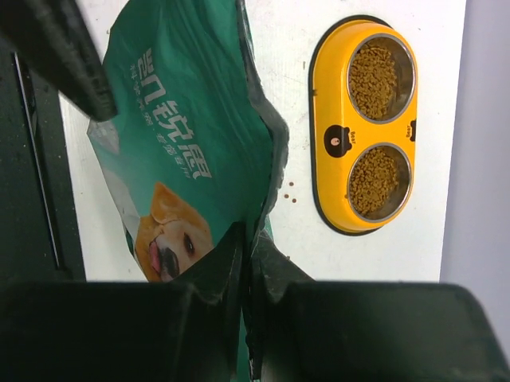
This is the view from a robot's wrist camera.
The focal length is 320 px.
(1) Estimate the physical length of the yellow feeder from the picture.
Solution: ~14.6 inches
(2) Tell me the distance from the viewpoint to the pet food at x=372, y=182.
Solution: ~20.7 inches
